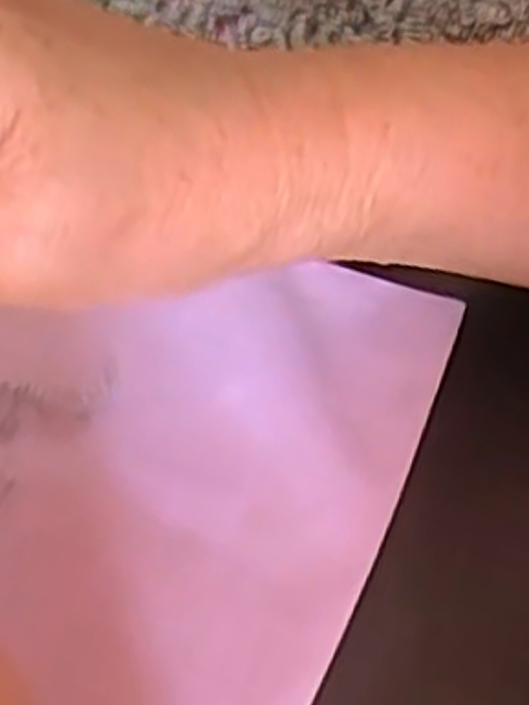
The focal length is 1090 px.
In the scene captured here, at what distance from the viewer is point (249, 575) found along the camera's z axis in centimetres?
28.0

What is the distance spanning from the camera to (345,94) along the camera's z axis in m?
0.224

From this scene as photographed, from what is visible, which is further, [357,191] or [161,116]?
[357,191]

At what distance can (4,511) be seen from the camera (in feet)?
0.983

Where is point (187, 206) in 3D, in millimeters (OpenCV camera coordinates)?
(-14, -28, 204)

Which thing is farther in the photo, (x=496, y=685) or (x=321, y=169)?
(x=496, y=685)

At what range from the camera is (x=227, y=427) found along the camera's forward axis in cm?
30.1

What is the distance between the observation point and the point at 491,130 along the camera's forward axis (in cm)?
23.2

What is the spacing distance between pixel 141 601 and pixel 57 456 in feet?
0.161

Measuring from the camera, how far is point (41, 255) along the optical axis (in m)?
0.194

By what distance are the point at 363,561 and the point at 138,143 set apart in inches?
5.07

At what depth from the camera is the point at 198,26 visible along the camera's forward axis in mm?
388

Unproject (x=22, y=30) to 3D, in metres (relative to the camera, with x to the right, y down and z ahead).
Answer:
(-0.041, -0.055, 0.185)

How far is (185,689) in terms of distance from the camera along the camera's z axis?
0.269 meters

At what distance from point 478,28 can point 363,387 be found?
0.147 meters

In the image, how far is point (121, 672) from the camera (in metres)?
0.273

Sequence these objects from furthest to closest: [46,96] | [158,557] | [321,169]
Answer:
[158,557] → [321,169] → [46,96]

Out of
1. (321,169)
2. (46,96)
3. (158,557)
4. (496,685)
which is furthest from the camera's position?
(496,685)

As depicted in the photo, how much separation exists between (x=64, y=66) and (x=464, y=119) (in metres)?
0.088

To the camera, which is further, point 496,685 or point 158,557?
point 496,685

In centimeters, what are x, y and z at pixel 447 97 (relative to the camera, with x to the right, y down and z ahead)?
(4.0, -5.5, 23.1)

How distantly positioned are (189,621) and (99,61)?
14.3 cm

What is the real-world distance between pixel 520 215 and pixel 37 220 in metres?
0.110
